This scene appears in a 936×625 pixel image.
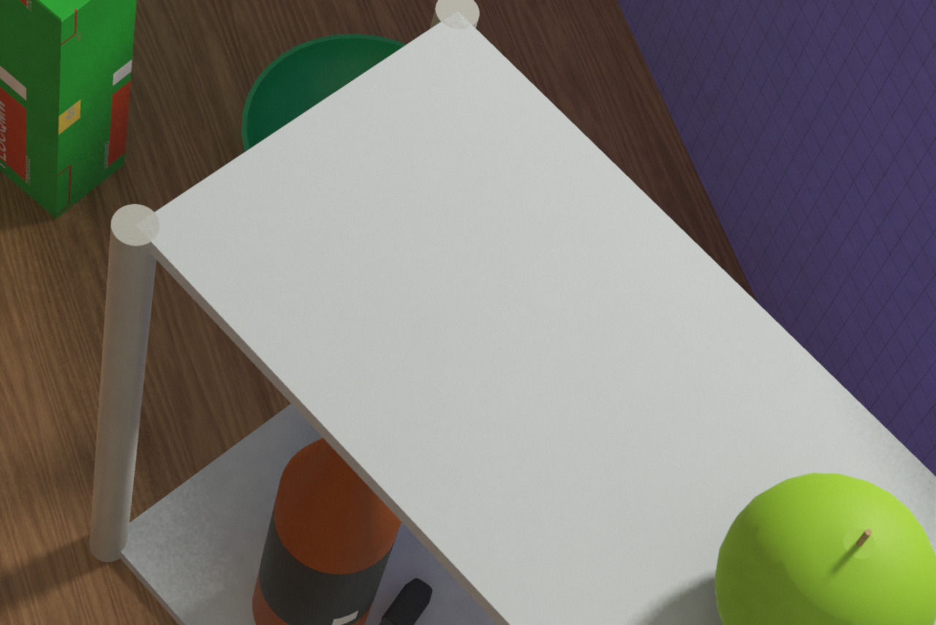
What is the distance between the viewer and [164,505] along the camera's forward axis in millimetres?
1186

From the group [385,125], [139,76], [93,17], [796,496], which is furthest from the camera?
[139,76]

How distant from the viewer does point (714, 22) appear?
1291 millimetres

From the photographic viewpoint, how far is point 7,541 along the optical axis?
1171 mm

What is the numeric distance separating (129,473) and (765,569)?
15.39 inches

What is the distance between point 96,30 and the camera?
3.762ft

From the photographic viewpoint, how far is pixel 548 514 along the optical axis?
873mm

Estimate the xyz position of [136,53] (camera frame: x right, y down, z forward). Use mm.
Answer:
(-195, -152, 1332)

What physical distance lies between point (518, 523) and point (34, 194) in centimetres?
49.7

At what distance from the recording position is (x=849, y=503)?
2.668ft

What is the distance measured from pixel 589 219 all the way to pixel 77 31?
0.325 meters

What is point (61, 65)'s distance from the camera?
3.742 ft

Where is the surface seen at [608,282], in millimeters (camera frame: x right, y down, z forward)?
(58, -12, 929)

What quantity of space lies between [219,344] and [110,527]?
0.150 m

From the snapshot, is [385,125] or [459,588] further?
[459,588]

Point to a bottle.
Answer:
[322,544]

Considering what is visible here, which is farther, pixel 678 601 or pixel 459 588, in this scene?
pixel 459 588

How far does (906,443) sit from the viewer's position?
119.1cm
